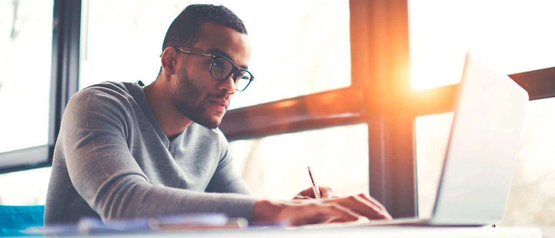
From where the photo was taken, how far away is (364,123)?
1.66 metres

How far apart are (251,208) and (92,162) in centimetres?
39

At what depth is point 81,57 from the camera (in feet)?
9.00

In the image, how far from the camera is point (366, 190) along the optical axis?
166cm

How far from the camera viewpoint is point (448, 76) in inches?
60.6

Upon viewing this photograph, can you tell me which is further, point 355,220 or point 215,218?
point 355,220

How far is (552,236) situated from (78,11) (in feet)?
8.74

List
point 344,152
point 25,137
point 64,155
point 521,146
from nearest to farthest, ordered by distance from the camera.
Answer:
point 64,155 → point 521,146 → point 344,152 → point 25,137

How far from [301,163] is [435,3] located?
775 millimetres

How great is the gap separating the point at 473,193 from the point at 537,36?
95 cm

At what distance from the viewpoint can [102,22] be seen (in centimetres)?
267

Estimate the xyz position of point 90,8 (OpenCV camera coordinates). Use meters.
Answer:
(-1.14, -0.67, 2.78)

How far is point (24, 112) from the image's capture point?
2.85 metres

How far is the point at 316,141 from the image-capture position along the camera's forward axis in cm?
178

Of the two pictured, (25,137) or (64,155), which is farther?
(25,137)

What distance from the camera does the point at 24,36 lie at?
2.90 m

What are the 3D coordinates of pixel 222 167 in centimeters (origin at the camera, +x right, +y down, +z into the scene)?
(-20, 18, 167)

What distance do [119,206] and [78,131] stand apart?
0.99ft

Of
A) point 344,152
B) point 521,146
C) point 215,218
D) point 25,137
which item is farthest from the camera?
point 25,137

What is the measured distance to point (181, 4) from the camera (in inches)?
89.4

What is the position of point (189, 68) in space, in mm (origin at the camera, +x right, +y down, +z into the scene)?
(-276, -159, 1438)

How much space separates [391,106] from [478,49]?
339 millimetres
